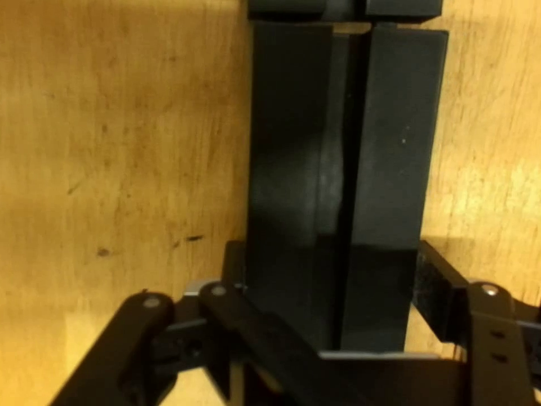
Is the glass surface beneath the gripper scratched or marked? The surface is wooden rather than glass, and it does bear some marks.
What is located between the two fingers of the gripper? A long object with a lengthwise groove
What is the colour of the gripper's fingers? Black
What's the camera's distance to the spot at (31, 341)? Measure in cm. 16.9 centimetres
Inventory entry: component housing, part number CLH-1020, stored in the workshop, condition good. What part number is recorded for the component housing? The recorded part number is CLH-1020.
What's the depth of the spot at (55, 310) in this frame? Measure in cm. 16.7 centimetres
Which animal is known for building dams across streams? The beaver
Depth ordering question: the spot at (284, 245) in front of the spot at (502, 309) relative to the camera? no
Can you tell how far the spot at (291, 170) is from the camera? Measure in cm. 14.4 centimetres
